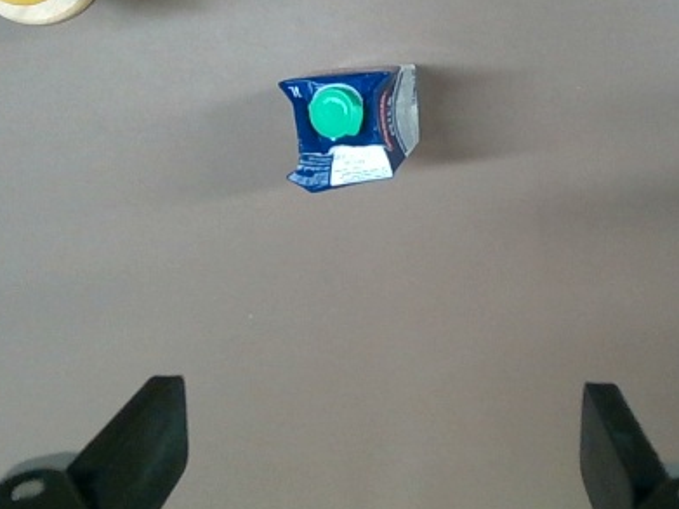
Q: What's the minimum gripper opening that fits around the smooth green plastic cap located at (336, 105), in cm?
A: About 3.3 centimetres.
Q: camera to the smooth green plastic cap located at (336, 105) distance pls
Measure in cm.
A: About 40.4 centimetres.
